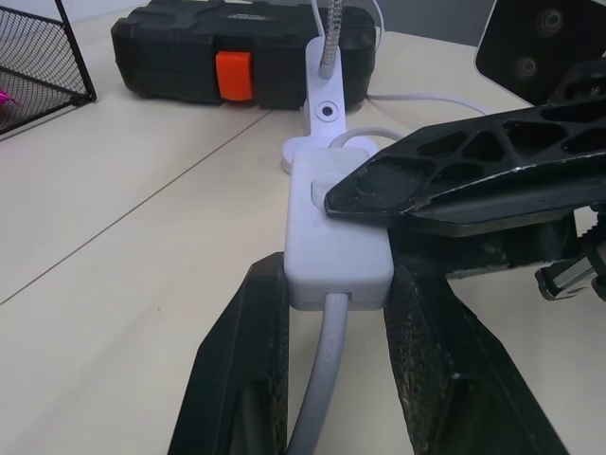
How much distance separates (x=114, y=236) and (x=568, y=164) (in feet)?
0.81

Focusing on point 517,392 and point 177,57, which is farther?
point 177,57

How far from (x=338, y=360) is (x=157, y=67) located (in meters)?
0.37

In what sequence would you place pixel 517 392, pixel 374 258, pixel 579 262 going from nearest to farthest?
pixel 517 392 → pixel 374 258 → pixel 579 262

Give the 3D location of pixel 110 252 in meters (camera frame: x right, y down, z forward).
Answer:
(-0.121, 0.015, 0.233)

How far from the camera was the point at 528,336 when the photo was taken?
0.19 m

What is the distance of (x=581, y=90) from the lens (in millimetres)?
104

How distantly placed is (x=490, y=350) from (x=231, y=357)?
0.142 ft

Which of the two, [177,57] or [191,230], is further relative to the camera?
[177,57]

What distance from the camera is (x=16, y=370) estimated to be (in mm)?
177

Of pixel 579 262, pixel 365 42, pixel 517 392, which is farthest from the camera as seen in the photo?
pixel 365 42

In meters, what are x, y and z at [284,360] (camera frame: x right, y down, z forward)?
(-0.004, 0.024, 0.069)

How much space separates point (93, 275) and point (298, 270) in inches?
7.32

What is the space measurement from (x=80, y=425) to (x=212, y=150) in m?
0.23

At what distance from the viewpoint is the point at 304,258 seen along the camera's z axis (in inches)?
3.26

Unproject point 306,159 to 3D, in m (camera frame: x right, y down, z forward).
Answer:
(0.001, -0.019, 0.103)

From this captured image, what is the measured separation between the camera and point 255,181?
0.29 metres

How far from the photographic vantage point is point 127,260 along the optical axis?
0.748 ft

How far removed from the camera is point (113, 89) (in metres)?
0.41

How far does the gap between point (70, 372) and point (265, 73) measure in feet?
0.92

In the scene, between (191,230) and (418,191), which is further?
(191,230)

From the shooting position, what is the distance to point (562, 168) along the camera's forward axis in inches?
2.90

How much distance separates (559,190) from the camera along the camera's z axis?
0.07m
